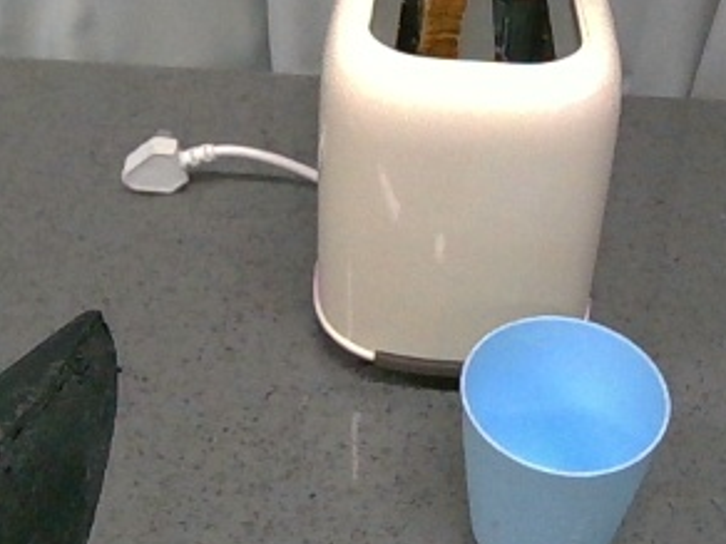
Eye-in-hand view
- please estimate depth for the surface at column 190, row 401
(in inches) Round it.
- 19 inches
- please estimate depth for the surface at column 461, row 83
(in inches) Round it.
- 15 inches
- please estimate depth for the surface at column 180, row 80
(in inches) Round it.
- 28 inches
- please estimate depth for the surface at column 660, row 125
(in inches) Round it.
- 27 inches
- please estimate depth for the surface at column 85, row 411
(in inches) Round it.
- 4 inches
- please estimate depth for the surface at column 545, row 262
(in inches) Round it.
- 17 inches
